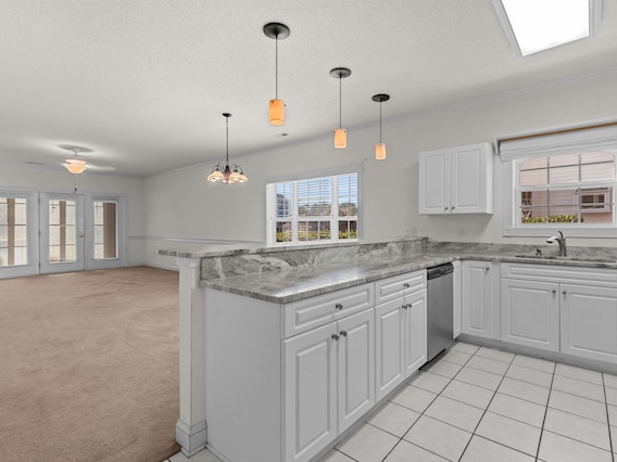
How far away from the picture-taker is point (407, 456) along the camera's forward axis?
1806 mm

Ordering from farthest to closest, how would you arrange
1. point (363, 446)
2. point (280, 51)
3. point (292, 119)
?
point (292, 119), point (280, 51), point (363, 446)

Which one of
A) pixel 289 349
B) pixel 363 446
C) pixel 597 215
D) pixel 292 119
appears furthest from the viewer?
pixel 292 119

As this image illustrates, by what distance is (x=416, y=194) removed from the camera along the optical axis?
173 inches

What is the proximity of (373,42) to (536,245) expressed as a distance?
2663 millimetres

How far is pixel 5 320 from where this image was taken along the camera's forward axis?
441 cm

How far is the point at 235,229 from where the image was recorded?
7.04 meters

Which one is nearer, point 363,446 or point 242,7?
point 363,446

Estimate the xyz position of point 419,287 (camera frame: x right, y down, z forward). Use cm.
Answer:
(89, 46, 266)

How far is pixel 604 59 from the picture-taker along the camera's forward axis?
2903mm

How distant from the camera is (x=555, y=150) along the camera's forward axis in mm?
3338

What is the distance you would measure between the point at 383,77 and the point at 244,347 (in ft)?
9.38

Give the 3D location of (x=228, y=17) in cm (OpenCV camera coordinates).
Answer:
(-56, -151, 239)

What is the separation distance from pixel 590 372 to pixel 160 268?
9059mm

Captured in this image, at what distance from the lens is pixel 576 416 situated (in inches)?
83.1

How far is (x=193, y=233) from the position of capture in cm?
817

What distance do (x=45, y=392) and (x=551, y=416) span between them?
3.53 m

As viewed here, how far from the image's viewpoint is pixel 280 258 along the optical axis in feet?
7.80

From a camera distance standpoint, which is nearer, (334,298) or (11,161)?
(334,298)

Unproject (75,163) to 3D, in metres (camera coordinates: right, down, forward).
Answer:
(-3.96, -1.16, 5.82)

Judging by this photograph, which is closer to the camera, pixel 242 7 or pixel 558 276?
pixel 242 7

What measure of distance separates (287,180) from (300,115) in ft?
5.52

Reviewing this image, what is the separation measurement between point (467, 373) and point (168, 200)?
815 centimetres
